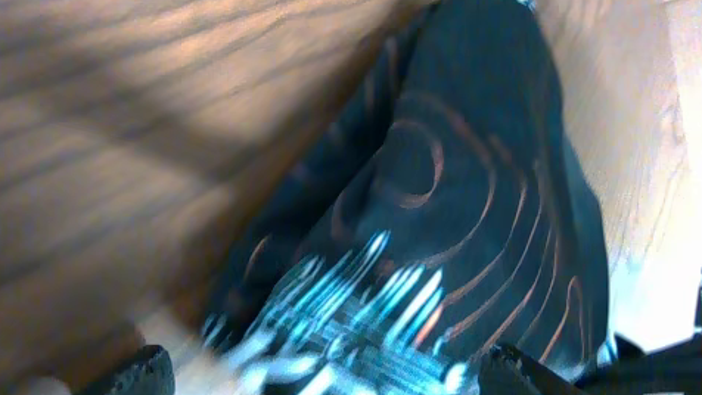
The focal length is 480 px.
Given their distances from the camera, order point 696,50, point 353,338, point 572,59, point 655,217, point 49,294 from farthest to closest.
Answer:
1. point 696,50
2. point 655,217
3. point 572,59
4. point 353,338
5. point 49,294

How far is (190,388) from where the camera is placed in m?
0.102

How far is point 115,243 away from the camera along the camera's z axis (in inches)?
3.59

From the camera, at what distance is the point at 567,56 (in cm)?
31.5

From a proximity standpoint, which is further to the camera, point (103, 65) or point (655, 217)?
point (655, 217)

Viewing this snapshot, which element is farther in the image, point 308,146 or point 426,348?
point 308,146

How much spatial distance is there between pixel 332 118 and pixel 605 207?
29.8 centimetres

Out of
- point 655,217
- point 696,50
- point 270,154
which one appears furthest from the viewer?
point 696,50

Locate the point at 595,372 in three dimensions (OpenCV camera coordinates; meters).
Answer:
(0.106, 0.076, 0.213)

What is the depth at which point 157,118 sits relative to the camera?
0.325 ft

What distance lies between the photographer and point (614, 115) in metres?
0.403

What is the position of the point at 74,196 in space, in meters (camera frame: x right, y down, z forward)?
(-0.051, 0.000, 0.086)

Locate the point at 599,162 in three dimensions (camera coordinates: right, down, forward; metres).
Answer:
(0.182, -0.025, 0.360)

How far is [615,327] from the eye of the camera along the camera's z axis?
14.40 inches

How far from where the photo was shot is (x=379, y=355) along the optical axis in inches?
4.12

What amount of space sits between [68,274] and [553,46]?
0.961ft

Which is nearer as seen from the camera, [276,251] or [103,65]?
[103,65]

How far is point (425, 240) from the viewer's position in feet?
0.374

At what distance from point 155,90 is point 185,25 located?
17 millimetres

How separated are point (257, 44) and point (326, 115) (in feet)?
0.096

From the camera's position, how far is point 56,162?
84 millimetres

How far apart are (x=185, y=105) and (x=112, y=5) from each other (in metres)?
0.024

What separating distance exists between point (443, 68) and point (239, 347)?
0.307ft
